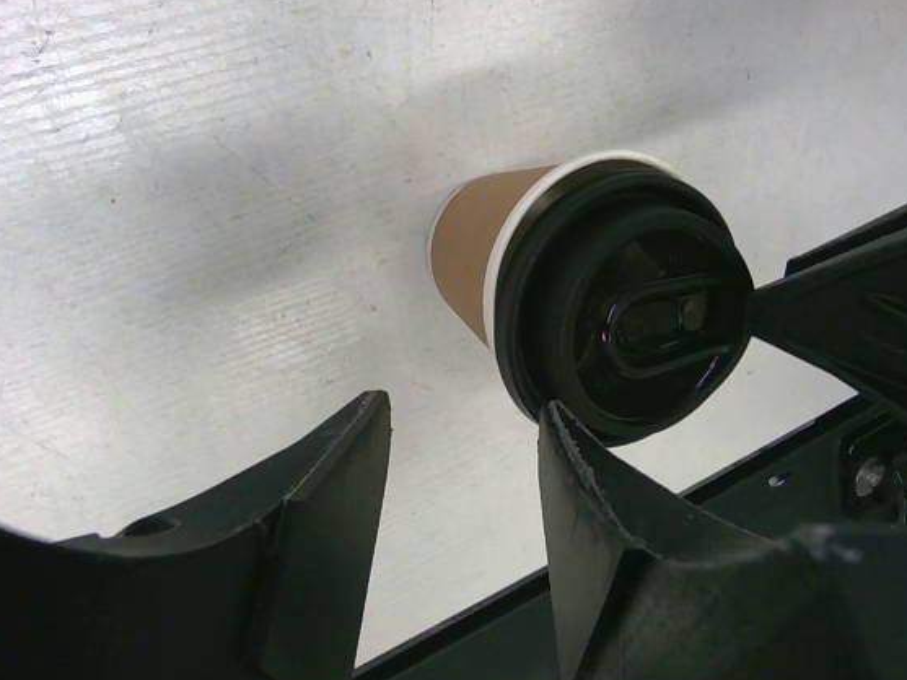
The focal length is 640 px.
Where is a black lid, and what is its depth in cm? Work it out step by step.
Location: (626, 285)
Edge pixels: (500, 367), (734, 250)
Size in pixels = √((734 - 500)² + (367 - 250)²) = 262 px
Actual size ≈ 7.9 cm
Depth = focal length · actual size / size in pixels = 640 · 7.9 / 262 = 19.3 cm
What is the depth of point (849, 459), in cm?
43.8
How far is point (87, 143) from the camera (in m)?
0.213
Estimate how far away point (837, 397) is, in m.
0.422
